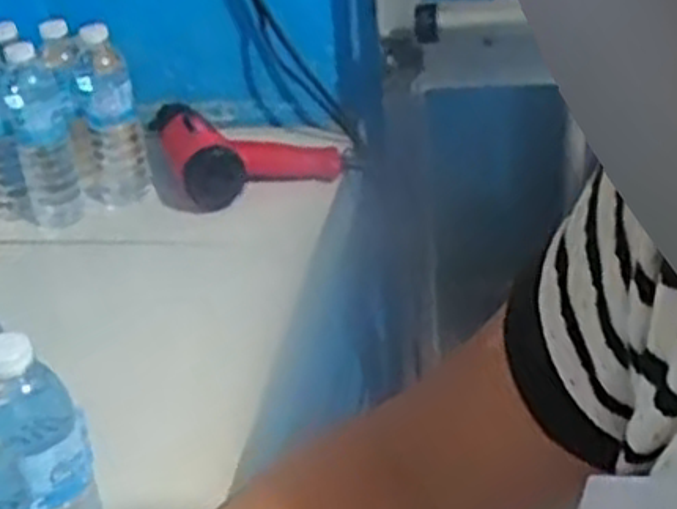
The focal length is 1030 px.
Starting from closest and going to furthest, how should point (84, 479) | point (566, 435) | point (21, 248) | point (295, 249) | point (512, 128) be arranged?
point (566, 435) → point (84, 479) → point (21, 248) → point (295, 249) → point (512, 128)

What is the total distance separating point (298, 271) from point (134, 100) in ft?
0.96

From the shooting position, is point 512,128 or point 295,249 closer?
point 295,249

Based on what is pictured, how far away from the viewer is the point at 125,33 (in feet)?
3.85

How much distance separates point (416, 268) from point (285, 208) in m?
0.34

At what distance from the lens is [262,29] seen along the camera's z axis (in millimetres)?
1273

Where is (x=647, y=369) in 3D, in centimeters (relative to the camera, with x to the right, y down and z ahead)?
(8.9, 3.3, 30.4)

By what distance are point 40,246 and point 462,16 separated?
0.53m

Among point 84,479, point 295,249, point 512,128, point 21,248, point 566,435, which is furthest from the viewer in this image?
point 512,128

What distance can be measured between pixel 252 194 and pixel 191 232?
8.6 centimetres

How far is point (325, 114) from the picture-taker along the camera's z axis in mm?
1326

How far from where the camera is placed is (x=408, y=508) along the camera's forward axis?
421 millimetres

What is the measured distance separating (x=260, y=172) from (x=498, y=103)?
405mm

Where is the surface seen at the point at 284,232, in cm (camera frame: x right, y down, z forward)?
(-6.4, -2.6, 121.4)

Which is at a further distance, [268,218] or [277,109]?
[277,109]

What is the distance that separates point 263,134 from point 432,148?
0.813ft

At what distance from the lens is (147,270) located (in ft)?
3.71

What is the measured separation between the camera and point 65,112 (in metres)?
1.09

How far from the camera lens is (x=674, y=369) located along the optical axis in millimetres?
292

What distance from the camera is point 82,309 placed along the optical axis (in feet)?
3.65

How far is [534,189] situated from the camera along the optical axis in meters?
1.62

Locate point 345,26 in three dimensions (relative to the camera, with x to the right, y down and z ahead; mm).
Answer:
(8, -283, 1289)
